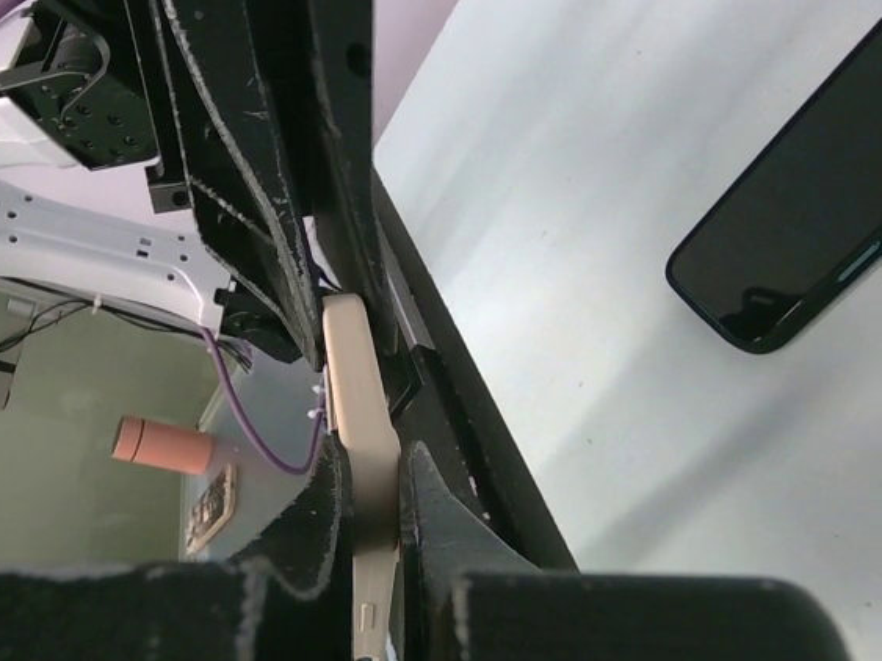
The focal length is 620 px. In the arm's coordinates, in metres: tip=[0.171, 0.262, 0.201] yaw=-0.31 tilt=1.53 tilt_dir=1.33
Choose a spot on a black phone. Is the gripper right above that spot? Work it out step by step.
Black phone: at (793, 232)
Where the gripper would land: (776, 574)
Gap right in the picture: about 0.062 m
Gap up in the picture: about 0.126 m
Picture right, in the arm's axes = (cos(yaw), sin(yaw)) = (cos(-0.31), sin(-0.31)) = (0.952, -0.305)
Picture up, in the arm's axes = (-sin(yaw), cos(yaw)) = (0.305, 0.952)
Move = gap right * picture right + gap up * picture up = 0.062 * (0.952, -0.305) + 0.126 * (0.305, 0.952) = (0.097, 0.101) m
Goal = tip + move = (0.171, 0.262) + (0.097, 0.101) = (0.268, 0.363) m
Length of the move = sqrt(0.097^2 + 0.101^2) = 0.140 m
Lined up (within 0.02 m)? 0.140 >= 0.02, so no
